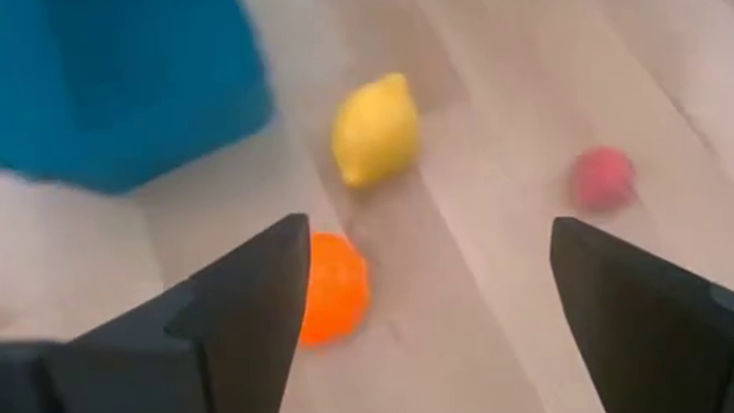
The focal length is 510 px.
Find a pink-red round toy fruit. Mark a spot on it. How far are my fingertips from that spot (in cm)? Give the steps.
Where the fingertips would meet: pixel (436, 250), depth: about 10.9 cm
Pink-red round toy fruit: pixel (604, 170), depth: about 25.2 cm
Ahead = object depth - fingertip depth = 25.2 - 10.9 = 14.3 cm
Right of the fingertips: about 9.6 cm
Down from the fingertips: about -1.5 cm
Distance = sqrt(ahead^2 + right^2 + down^2) = sqrt(14.3^2 + 9.6^2 + (-1.5)^2) = 17.3 cm
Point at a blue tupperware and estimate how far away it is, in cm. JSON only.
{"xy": [115, 79], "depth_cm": 29.8}
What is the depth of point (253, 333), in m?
0.071
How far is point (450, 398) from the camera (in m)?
0.232
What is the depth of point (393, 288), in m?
0.251
